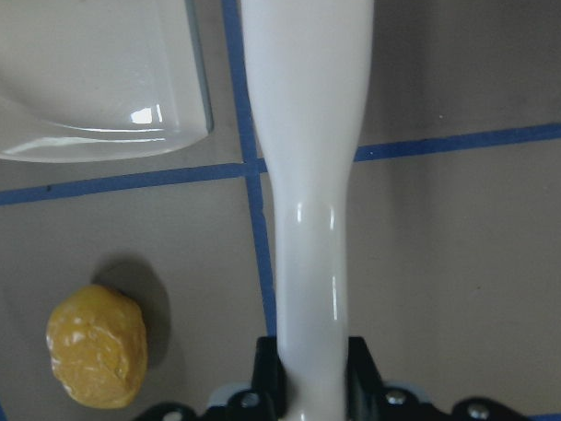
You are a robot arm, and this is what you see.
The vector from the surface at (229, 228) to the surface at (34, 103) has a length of 5.8 inches.
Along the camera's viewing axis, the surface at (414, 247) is 11.8 inches out.
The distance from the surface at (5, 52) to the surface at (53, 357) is 7.7 inches.
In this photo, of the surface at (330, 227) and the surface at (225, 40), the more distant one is the surface at (225, 40).
